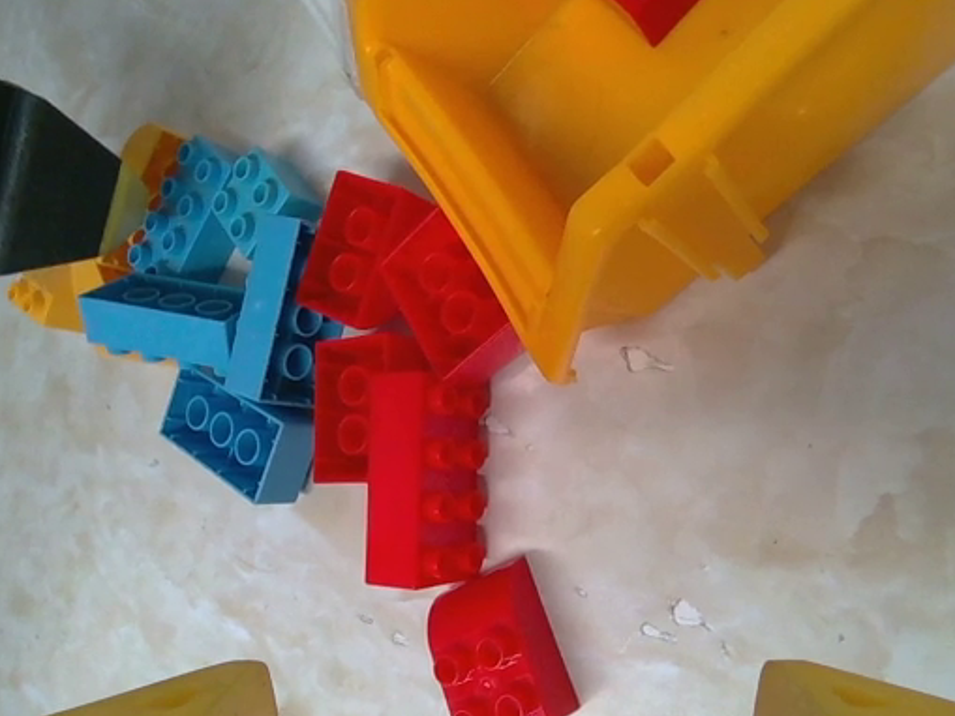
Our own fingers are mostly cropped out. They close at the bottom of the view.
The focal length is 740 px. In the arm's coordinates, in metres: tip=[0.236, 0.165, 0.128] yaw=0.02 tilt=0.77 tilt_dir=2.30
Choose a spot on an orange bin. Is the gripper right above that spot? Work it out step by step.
Orange bin: pixel (473, 167)
Where the gripper would land: (752, 595)
Error right in the picture ~ -0.058 m
Error up in the picture ~ 0.113 m
Picture right, in the arm's axes = (cos(yaw), sin(yaw)) = (cos(0.02), sin(0.02)) = (1.000, 0.020)
Picture up, in the arm's axes = (-sin(yaw), cos(yaw)) = (-0.020, 1.000)
Move = error right * picture right + error up * picture up = -0.058 * (1.000, 0.020) + 0.113 * (-0.020, 1.000) = (-0.060, 0.112) m
Goal = tip + move = (0.236, 0.165) + (-0.060, 0.112) = (0.176, 0.277) m
Length of the move = sqrt((-0.060)**2 + 0.112**2) = 0.127 m
Lined up (within 0.02 m)? 0.127 >= 0.02, so no
